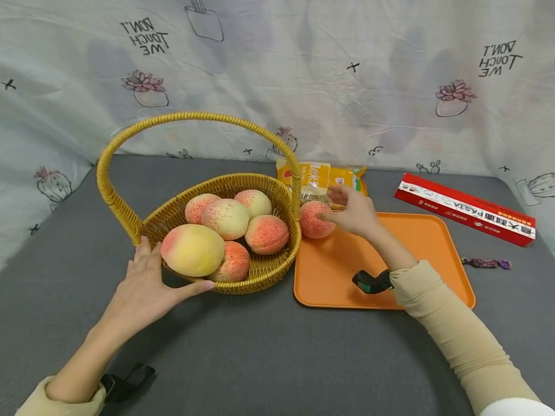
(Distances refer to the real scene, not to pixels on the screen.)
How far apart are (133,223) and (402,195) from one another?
1.676 ft

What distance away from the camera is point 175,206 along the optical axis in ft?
1.66

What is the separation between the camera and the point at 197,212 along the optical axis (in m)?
0.48

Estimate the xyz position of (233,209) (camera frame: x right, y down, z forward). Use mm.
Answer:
(-68, 3, 437)

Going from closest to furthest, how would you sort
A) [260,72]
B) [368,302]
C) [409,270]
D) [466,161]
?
[409,270], [368,302], [260,72], [466,161]

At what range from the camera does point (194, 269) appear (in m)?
0.37

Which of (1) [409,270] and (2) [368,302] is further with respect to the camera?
(2) [368,302]

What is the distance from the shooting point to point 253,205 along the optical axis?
490mm

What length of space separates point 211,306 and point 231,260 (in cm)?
10.3

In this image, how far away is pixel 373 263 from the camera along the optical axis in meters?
0.47

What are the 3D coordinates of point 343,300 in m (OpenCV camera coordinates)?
(0.110, 0.171, 0.437)

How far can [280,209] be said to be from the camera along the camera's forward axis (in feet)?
1.81

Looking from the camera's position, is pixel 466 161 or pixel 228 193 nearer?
pixel 228 193

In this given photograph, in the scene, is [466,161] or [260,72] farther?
[466,161]

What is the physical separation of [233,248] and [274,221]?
0.08 meters

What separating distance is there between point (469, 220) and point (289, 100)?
0.46 m

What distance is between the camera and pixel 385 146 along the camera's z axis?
61.2cm

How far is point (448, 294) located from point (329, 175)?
0.36 metres

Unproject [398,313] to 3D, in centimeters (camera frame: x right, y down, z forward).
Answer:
(19.8, 19.2, 42.2)

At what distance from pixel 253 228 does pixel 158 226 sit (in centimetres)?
17.3

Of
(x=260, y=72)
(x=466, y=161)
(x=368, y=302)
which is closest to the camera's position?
(x=368, y=302)

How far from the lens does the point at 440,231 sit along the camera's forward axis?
514 millimetres

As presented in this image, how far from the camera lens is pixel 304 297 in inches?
17.37
